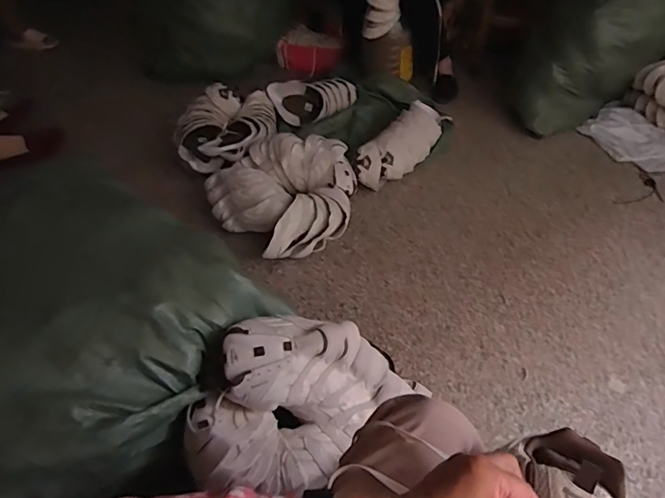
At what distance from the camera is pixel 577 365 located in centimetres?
99.3

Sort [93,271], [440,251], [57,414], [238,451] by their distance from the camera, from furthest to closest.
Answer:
[440,251], [93,271], [238,451], [57,414]

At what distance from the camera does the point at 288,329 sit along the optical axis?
797 millimetres

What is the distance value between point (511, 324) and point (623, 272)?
348mm

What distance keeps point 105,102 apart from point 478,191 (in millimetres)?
1231

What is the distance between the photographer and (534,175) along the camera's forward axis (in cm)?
146.7

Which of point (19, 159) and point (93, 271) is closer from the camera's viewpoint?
point (93, 271)

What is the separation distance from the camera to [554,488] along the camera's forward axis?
384mm

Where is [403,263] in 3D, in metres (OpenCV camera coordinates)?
(0.181, 0.037, 1.218)

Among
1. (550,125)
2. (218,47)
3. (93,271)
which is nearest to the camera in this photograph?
(93,271)

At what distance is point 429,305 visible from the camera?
3.692 feet

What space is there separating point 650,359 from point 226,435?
860mm

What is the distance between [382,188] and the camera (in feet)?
4.768

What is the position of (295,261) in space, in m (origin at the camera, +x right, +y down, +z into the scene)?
(-0.095, 0.033, 1.242)

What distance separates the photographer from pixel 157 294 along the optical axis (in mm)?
799

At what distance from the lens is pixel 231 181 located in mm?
1270

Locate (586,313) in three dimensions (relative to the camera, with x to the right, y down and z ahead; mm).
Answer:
(577, 147, 1085)

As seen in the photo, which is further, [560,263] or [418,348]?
[560,263]

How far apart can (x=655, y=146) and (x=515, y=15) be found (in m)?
0.739

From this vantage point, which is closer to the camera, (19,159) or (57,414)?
(57,414)

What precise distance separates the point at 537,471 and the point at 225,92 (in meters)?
1.384

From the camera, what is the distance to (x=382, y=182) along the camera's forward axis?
56.48 inches

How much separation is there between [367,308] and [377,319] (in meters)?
0.040
